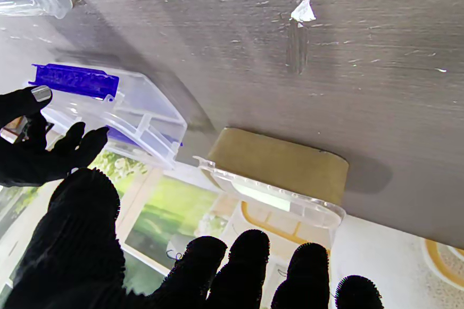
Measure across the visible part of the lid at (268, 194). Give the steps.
Actual span ≈ 14.6 cm
Endpoints: (209, 174), (341, 220)
Span in the image = √((341 - 209)² + (220 - 174)²) = 140 px
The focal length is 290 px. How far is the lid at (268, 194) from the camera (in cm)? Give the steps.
Depth = focal length × actual span / span in the image = 290 × 14.6 / 140 = 30.2 cm
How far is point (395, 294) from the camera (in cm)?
37.4
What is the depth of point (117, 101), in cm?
29.5
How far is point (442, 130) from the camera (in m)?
0.192
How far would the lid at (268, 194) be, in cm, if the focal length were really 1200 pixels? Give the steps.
Depth = focal length × actual span / span in the image = 1200 × 14.6 / 140 = 125.1 cm
